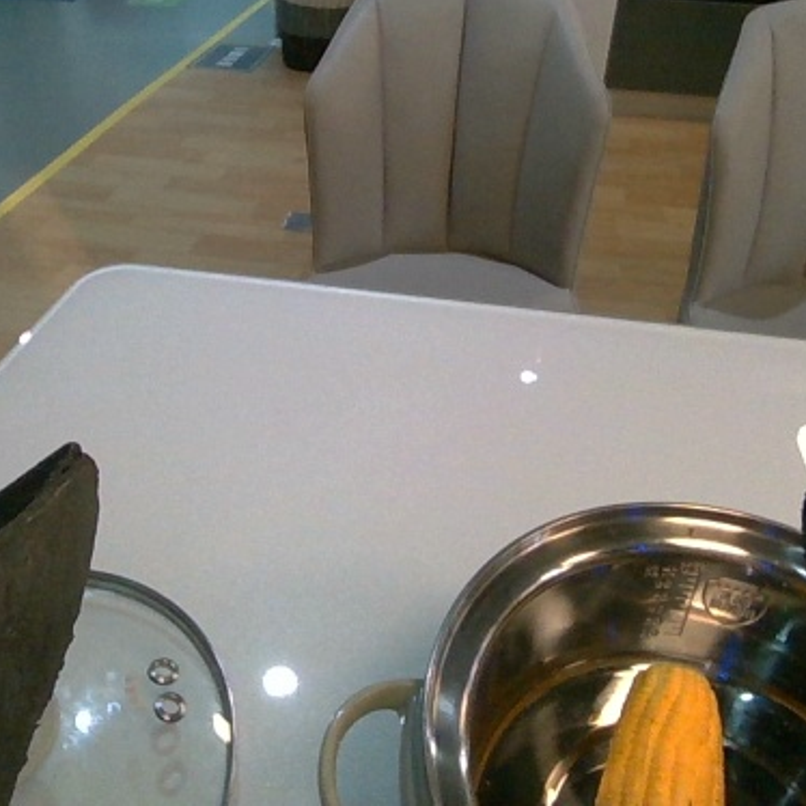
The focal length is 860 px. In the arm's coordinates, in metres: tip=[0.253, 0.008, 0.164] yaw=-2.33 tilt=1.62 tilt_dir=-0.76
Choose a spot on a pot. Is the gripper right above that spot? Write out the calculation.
Pot: at (608, 591)
Going straight down, the gripper lands: below the picture
Gap right in the picture ≈ 0.104 m
Gap up in the picture ≈ 0.204 m
Picture right, in the arm's axes = (cos(yaw), sin(yaw)) = (cos(-2.33), sin(-2.33)) = (-0.688, -0.725)
Picture up, in the arm's axes = (-sin(yaw), cos(yaw)) = (0.725, -0.688)
Move = gap right * picture right + gap up * picture up = 0.104 * (-0.688, -0.725) + 0.204 * (0.725, -0.688) = (0.076, -0.216) m
New position = tip + move = (0.253, 0.008) + (0.076, -0.216) = (0.329, -0.208) m
Length of the move = sqrt(0.076^2 + (-0.216)^2) = 0.229 m
Lined up (within 0.02 m)? 0.229 >= 0.02, so no
